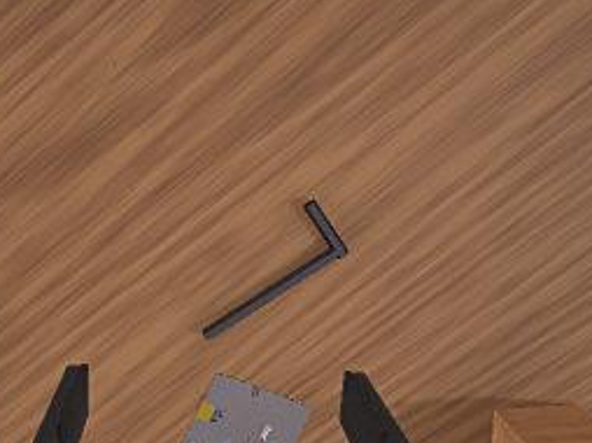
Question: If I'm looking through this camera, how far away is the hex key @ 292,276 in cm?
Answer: approximately 24.6 cm

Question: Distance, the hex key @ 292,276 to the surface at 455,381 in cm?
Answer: approximately 10.5 cm

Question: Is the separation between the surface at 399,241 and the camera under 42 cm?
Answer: yes

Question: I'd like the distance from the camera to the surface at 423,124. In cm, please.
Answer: approximately 24.5 cm

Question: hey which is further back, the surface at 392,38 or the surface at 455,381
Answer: the surface at 455,381

